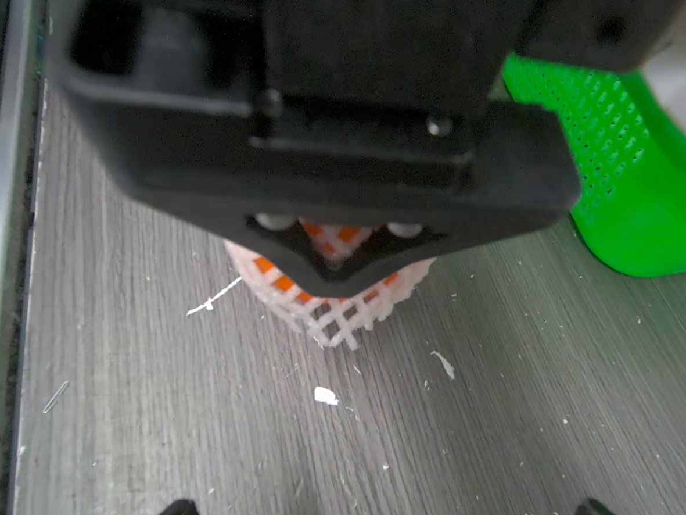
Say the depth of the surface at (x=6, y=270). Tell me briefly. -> From the viewpoint of this photo, the surface at (x=6, y=270) is 0.198 metres away.
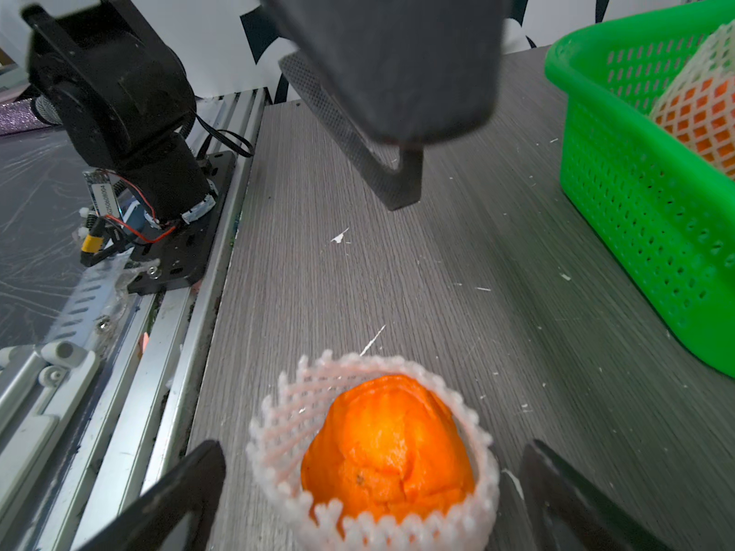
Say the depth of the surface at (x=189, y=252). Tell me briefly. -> From the viewpoint of this photo, the surface at (x=189, y=252) is 0.276 metres away.
